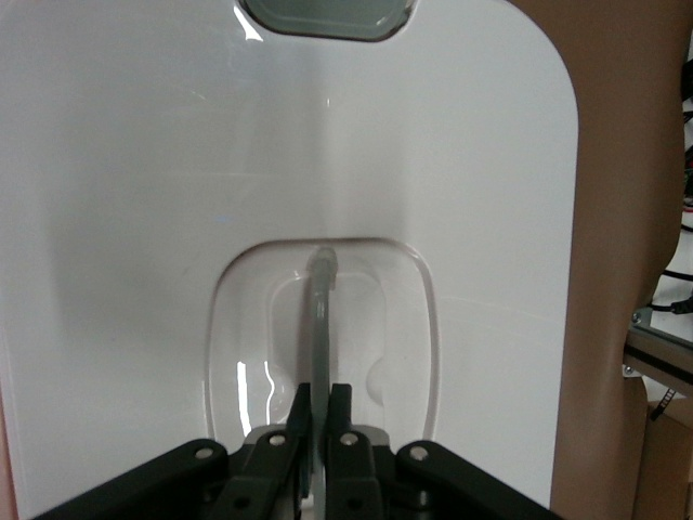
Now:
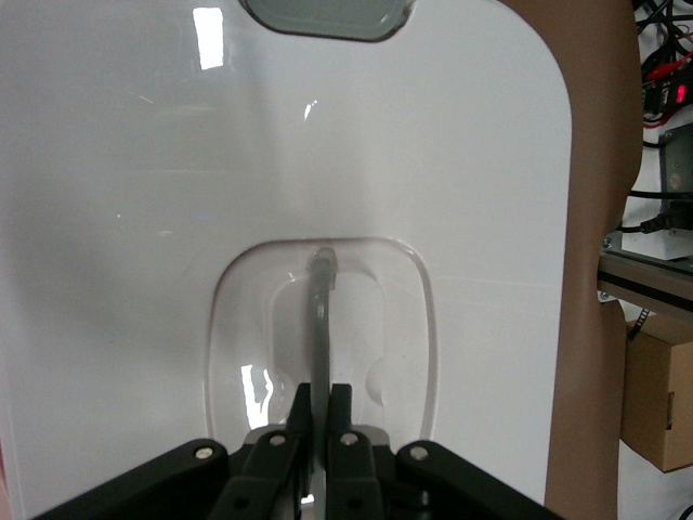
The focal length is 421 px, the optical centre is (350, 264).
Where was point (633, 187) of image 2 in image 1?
[668, 267]
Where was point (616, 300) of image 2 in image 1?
[640, 377]
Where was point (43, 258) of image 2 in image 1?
[147, 249]
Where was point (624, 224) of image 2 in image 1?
[654, 302]
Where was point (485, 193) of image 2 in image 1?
[545, 250]
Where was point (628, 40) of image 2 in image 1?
[675, 128]
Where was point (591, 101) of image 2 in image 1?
[634, 179]
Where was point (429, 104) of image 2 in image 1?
[506, 163]
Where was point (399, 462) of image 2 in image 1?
on the gripper
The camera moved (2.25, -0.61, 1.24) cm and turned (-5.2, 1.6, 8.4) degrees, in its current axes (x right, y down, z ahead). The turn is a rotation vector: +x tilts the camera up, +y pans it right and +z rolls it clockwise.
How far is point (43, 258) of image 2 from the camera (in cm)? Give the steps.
In image 1: (147, 249)
Lens distortion: small
Without the rotation = (147, 249) rotated by (5.2, -1.6, -8.4) degrees = (129, 242)
Disparity in x = 129 - 43 = 86 px
Pixels from centre = 129 - 350 = -221 px
Depth = (focal length × move right - pixels from centre × move ahead) / disparity = (421 × 2.25 - (-221) × 1.24) / 86 = (947.25 - (-274.04)) / 86 = 1221.29 / 86 = 14.2 cm
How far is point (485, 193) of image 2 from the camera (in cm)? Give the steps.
In image 1: (545, 250)
Lens distortion: small
Without the rotation = (545, 250) rotated by (5.2, -1.6, -8.4) degrees = (526, 185)
Disparity in x = 526 - 485 = 41 px
Pixels from centre = 526 - 350 = 176 px
Depth = (focal length × move right - pixels from centre × move ahead) / disparity = (421 × 2.25 - 176 × 1.24) / 41 = (947.25 - 218.24) / 41 = 729.01 / 41 = 17.8 cm
